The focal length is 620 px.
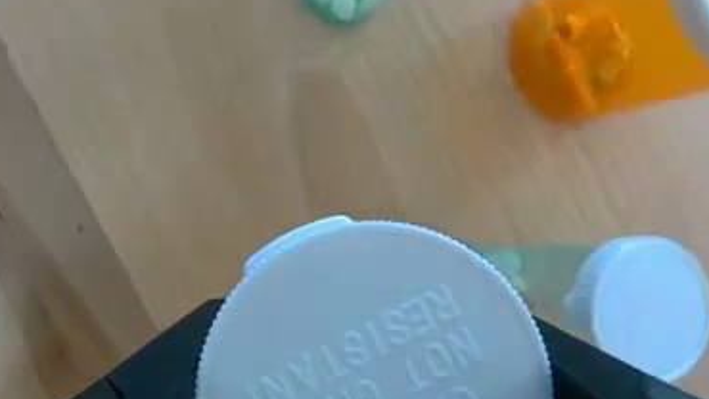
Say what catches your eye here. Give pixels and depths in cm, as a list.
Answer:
- orange bottle (660, 10): 13.4 cm

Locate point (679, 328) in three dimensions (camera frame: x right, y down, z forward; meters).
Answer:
(0.061, 0.024, 0.119)

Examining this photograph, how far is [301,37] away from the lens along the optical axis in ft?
0.560

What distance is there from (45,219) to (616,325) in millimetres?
133

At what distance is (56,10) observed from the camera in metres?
0.154

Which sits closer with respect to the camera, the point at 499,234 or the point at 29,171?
the point at 29,171

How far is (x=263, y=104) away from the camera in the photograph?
0.167 meters

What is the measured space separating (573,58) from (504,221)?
49mm

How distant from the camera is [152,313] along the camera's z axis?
157mm

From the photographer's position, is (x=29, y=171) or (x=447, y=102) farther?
(x=447, y=102)

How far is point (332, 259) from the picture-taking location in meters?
0.077

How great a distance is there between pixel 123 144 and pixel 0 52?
39 mm

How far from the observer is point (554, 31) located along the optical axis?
0.562ft

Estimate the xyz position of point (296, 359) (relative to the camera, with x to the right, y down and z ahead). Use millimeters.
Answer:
(-7, 19, 74)

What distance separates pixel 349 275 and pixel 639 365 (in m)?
0.069

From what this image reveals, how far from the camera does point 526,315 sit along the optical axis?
0.259 ft

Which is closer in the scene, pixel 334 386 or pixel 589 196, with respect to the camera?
pixel 334 386

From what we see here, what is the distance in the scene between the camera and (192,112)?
161 mm
